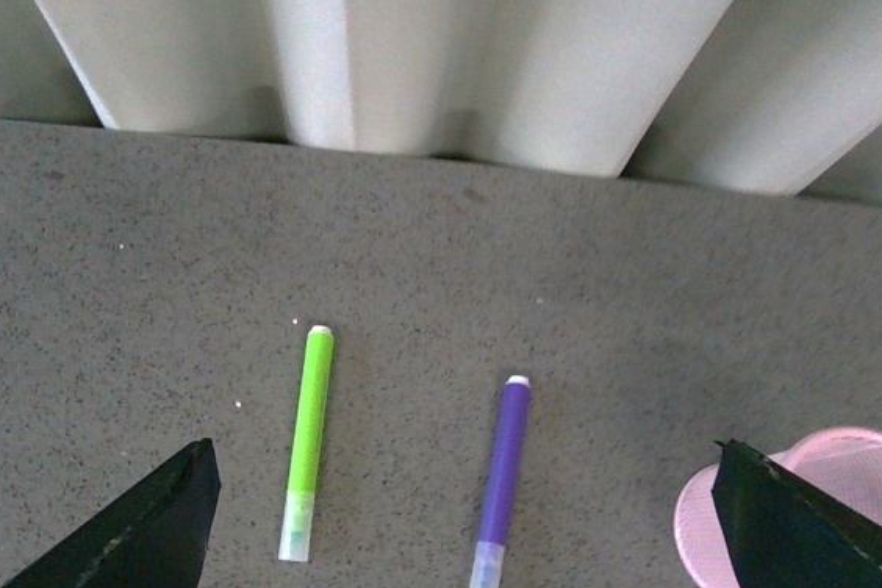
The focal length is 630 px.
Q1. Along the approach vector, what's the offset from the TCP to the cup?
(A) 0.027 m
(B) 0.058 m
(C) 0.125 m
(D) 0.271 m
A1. C

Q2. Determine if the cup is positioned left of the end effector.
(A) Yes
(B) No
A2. B

